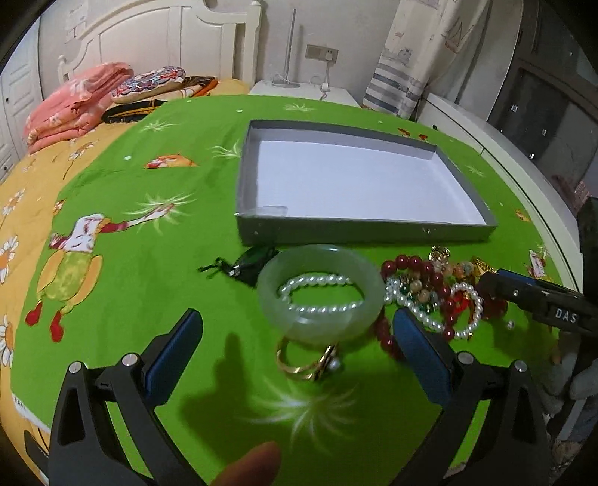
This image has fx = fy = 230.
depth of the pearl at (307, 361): 13.4 cm.
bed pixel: (131, 232)
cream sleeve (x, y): No cream sleeve visible.
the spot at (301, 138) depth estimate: 27.6 cm.
